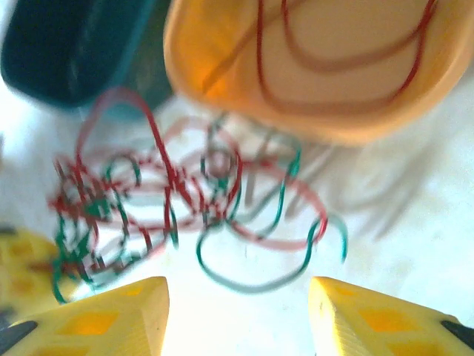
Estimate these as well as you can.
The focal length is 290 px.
> Which direction along each gripper axis, and how far, to get the fingertips on the orange tray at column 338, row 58?
70 mm to the right, 61 mm up and 148 mm forward, relative to the hand.
> Give me the side offset to the teal bin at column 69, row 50, measured from the fingertips.
174 mm to the left, more or less.
> What vertical offset, in the gripper frame, lies between the teal bin and the gripper's approach axis?
Go 65 mm up.
> Advance the TCP 390 mm along its approach direction: would it remain short of the teal bin? Return a boolean.
false
